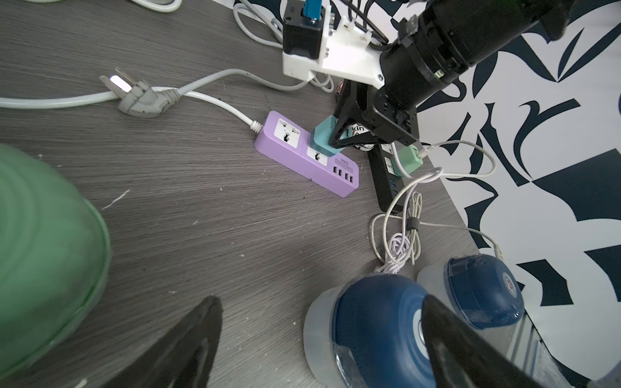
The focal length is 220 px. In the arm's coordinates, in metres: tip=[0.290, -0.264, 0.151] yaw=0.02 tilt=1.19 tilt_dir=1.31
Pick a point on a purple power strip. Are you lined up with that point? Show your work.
Purple power strip: pixel (281, 142)
Where the gripper would land if it went straight down: (226, 331)
Offset right in the image ~ 0.013 m
Offset up in the image ~ 0.191 m
Image right, in the arm's axes = (cos(yaw), sin(yaw)) = (cos(0.02), sin(0.02)) = (1.000, 0.020)
Image up, in the arm's axes = (-sin(yaw), cos(yaw)) = (-0.020, 1.000)
Move = offset right * image right + offset up * image up = 0.013 * (1.000, 0.020) + 0.191 * (-0.020, 1.000) = (0.009, 0.191) m
New position = tip + move = (0.290, -0.264) + (0.009, 0.191) = (0.299, -0.073) m
Length of the move = sqrt(0.009**2 + 0.191**2) = 0.191 m
Lined up (within 0.02 m)? 0.191 >= 0.02, so no
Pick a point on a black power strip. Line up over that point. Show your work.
Black power strip: pixel (389, 182)
Where the gripper would land if it went straight down: (226, 331)
Offset right in the image ~ 0.223 m
Offset up in the image ~ 0.220 m
Image right, in the arm's axes = (cos(yaw), sin(yaw)) = (cos(0.02), sin(0.02)) = (1.000, 0.020)
Image up, in the arm's axes = (-sin(yaw), cos(yaw)) = (-0.020, 1.000)
Move = offset right * image right + offset up * image up = 0.223 * (1.000, 0.020) + 0.220 * (-0.020, 1.000) = (0.219, 0.224) m
New position = tip + move = (0.290, -0.264) + (0.219, 0.224) = (0.509, -0.040) m
Length of the move = sqrt(0.219**2 + 0.224**2) = 0.313 m
Lined up before moving (within 0.02 m)? 0.313 >= 0.02, so no
